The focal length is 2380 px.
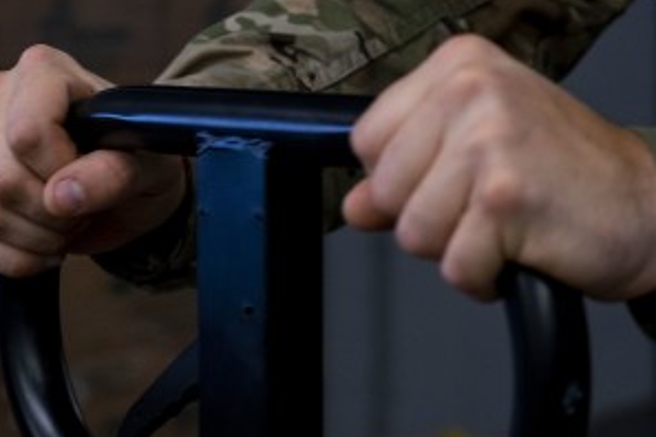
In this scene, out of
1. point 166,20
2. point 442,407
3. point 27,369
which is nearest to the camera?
point 27,369

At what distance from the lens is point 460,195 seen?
93cm

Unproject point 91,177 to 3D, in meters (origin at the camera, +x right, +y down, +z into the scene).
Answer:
(-0.12, -0.02, 1.23)

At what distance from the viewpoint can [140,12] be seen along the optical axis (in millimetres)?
3297

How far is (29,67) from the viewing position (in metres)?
1.26

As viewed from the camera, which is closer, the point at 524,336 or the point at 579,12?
the point at 524,336

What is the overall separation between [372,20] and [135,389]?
73.0 inches

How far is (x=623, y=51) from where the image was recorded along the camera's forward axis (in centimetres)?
537

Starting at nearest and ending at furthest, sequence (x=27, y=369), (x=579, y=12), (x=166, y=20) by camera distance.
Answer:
(x=27, y=369) → (x=579, y=12) → (x=166, y=20)

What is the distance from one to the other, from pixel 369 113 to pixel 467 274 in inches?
3.1

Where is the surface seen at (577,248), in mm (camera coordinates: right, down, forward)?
(98, 12, 937)

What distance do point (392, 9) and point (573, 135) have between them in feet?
1.85

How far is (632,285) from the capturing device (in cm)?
97

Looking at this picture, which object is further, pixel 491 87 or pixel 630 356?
pixel 630 356

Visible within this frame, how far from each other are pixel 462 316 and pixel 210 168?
3.86 meters

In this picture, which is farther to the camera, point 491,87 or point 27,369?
point 27,369

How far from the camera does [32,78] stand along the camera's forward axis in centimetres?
124

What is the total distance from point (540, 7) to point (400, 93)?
2.08 feet

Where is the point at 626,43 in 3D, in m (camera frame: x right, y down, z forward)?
(0.68, -0.40, 5.38)

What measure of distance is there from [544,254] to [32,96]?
1.26 feet

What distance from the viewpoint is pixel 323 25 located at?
4.76 feet

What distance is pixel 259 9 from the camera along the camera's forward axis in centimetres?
145

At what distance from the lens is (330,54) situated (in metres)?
1.44
